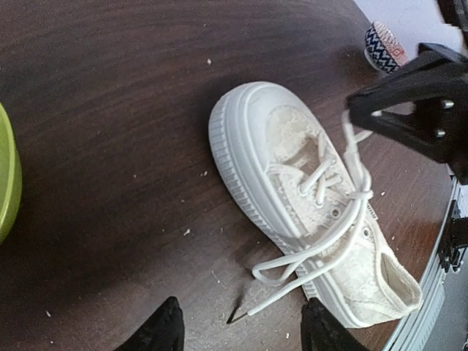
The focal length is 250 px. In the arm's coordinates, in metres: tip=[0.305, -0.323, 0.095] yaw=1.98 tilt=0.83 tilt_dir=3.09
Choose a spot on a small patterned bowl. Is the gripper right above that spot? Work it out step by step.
Small patterned bowl: pixel (384, 45)
Spot straight below the gripper: (191, 286)
Offset right in the image ≈ 0.266 m
Offset up in the image ≈ 0.333 m
Image right, in the arm's axes = (cos(yaw), sin(yaw)) = (cos(1.98), sin(1.98)) = (-0.398, 0.917)
Image up, in the arm's axes = (-sin(yaw), cos(yaw)) = (-0.917, -0.398)
Move = offset right × image right + offset up × image up = 0.266 × (-0.398, 0.917) + 0.333 × (-0.917, -0.398) = (-0.411, 0.111) m
Goal = tip + move = (0.305, -0.323) + (-0.411, 0.111) = (-0.106, -0.212) m
Distance to move = √((-0.411)² + 0.111²) = 0.426 m
Lined up (within 0.02 m)? 0.426 ≥ 0.02, so no
